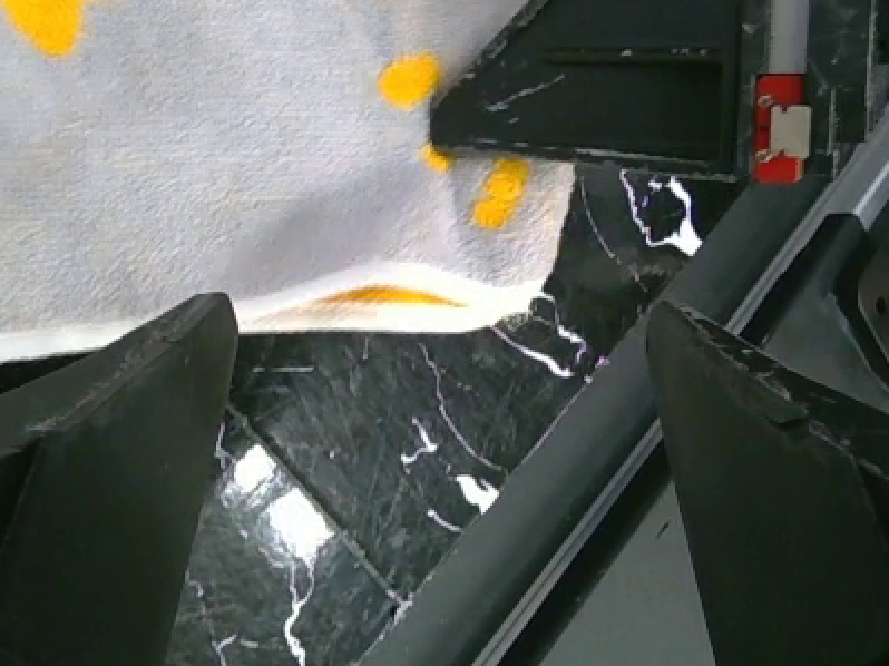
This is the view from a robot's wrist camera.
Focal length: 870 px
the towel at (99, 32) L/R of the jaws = left
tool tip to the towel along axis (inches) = 2.4
